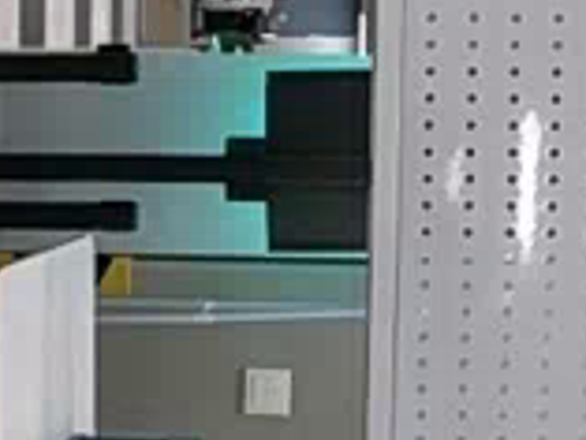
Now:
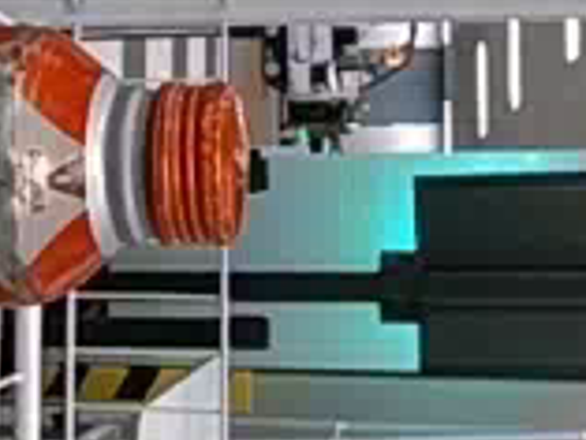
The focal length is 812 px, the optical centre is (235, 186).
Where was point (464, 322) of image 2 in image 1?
[304, 202]
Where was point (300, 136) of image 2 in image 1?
[213, 43]
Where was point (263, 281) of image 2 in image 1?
[119, 162]
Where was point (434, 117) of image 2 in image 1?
[350, 28]
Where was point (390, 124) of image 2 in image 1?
[306, 35]
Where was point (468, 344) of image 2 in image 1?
[307, 222]
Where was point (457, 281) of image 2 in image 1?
[293, 164]
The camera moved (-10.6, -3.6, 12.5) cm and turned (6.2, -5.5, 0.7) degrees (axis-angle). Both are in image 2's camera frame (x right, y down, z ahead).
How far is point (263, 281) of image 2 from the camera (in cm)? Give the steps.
Match in image 1: (119, 162)
Lens distortion: small
With the camera's turn undone = (119, 162) rotated by (-6.2, 5.5, -0.7) degrees = (198, 251)
Shift in x = 198 - 263 = -65 px
Pixels from centre = 198 - 235 = -37 px
Depth = (focal length × move right - pixels from centre × move ahead) / shift = (812 × (-10.6) - (-37) × 12.5) / (-65) = (-8607.2 - (-462.5)) / (-65) = -8144.7 / (-65) = 125.3 cm
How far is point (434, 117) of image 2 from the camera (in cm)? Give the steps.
Match in image 1: (350, 28)
Lens distortion: small
With the camera's turn undone = (350, 28) rotated by (-6.2, 5.5, -0.7) degrees = (427, 114)
Shift in x = 427 - 434 = -7 px, too small to triangulate
Depth by eye ≈ 803.2 cm
